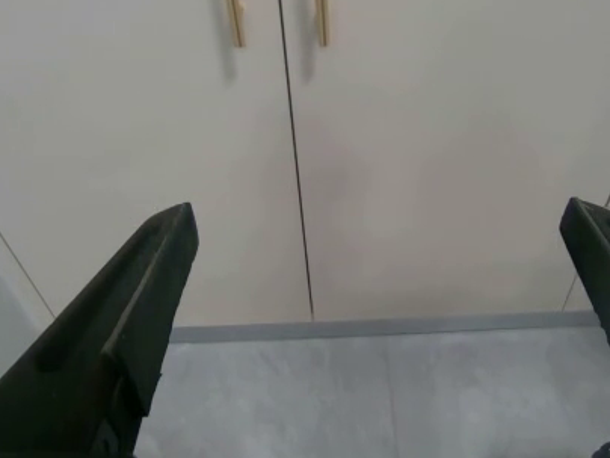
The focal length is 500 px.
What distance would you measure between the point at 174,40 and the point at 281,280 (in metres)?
0.342

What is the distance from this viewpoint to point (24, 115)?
1.770 feet

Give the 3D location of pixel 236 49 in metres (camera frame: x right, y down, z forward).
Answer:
(-0.066, -0.175, 0.485)

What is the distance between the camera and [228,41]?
0.480 meters

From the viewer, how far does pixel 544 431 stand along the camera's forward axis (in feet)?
2.276

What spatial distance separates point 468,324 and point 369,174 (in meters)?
0.397

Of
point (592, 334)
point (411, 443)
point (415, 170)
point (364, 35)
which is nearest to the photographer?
point (364, 35)

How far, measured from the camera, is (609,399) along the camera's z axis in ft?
2.364

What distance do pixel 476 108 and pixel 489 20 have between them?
91mm

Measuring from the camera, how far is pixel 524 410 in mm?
720

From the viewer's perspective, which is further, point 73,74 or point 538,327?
point 538,327

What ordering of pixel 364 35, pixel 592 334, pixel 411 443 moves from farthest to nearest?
pixel 592 334, pixel 411 443, pixel 364 35

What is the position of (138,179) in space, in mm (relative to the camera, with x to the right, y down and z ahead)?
(-193, -58, 586)

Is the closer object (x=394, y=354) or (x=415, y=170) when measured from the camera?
(x=415, y=170)

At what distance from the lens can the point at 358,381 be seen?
78.3 cm

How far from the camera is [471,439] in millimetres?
697

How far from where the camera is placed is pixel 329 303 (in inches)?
28.47

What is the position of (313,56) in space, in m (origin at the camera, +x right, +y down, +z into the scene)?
(0.009, -0.170, 0.486)

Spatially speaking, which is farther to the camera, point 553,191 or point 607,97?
point 553,191

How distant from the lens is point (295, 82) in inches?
19.85

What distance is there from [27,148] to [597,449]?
2.770 ft

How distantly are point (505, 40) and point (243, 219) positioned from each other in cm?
35.9

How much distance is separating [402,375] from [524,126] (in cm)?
44.5
